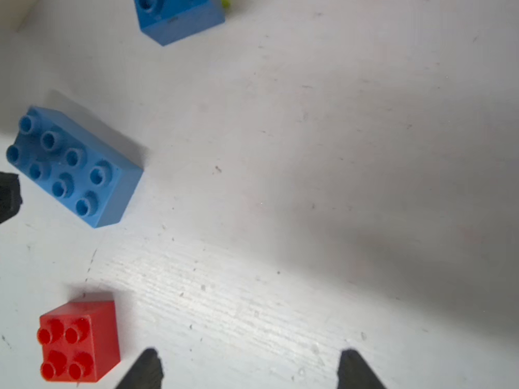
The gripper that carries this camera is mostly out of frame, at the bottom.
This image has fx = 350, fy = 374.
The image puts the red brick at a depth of 0.168 m.
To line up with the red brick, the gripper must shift left.
